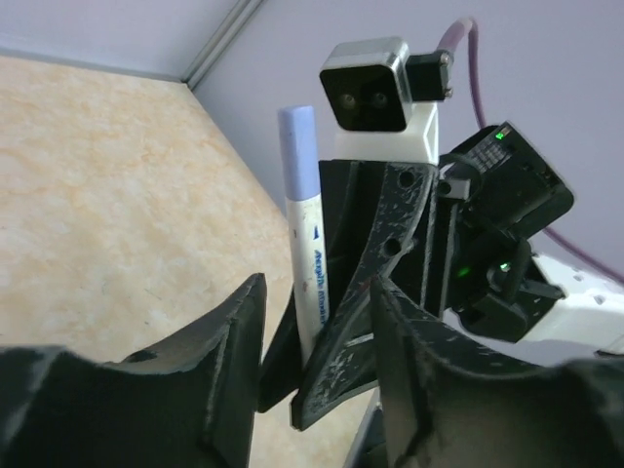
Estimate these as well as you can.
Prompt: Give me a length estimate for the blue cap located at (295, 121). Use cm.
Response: Roughly 3.0 cm.

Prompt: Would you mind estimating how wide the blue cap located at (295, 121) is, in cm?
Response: Roughly 1.1 cm.

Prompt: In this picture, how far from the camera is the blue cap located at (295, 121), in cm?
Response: Roughly 11.8 cm.

